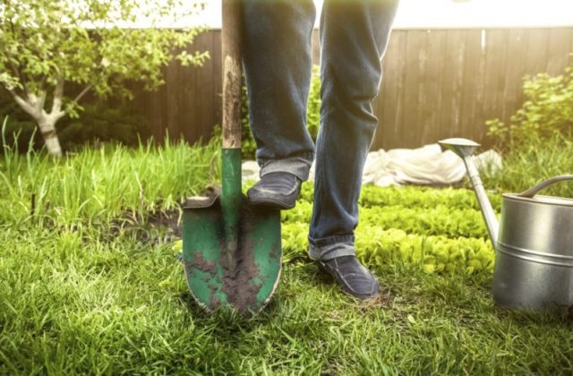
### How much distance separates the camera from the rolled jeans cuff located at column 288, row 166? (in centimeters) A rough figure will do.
149 cm.

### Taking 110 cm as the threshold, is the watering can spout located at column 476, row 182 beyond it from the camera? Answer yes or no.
Yes.

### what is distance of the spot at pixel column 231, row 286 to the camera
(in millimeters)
1373 mm.

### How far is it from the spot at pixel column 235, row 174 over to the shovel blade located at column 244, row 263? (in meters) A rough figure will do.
0.21 m.

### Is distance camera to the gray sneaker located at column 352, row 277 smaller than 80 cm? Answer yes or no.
No.

